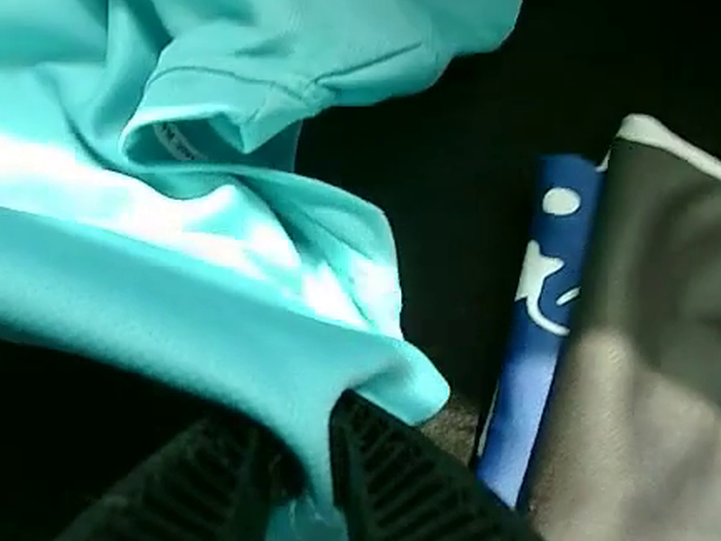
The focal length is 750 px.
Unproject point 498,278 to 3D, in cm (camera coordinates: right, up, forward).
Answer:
(5.1, -0.3, 27.9)

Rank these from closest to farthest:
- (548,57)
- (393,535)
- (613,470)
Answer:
1. (393,535)
2. (613,470)
3. (548,57)

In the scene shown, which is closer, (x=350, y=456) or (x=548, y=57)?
(x=350, y=456)

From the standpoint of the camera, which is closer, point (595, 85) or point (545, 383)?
point (545, 383)

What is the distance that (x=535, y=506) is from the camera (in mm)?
213

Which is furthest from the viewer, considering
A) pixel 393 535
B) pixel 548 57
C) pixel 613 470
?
pixel 548 57

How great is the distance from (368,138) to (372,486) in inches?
7.26

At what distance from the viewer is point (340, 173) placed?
0.27 metres

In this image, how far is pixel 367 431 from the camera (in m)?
0.12

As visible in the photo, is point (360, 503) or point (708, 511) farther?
point (708, 511)

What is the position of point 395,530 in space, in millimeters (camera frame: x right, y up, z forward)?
(4, -33, 97)

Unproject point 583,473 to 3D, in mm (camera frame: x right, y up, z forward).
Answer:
(62, -57, 214)

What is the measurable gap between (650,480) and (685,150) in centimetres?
11.3

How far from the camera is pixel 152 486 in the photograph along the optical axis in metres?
0.10

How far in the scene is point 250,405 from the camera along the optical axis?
124mm

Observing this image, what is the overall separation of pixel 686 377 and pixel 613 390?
0.03 meters

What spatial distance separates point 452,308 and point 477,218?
35 millimetres

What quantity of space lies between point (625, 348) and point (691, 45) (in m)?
0.15

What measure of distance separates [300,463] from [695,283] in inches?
6.54

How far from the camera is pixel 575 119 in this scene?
29.2cm

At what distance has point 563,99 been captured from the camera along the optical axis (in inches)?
11.48

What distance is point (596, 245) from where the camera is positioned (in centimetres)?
23.6

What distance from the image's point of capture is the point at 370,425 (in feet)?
0.40
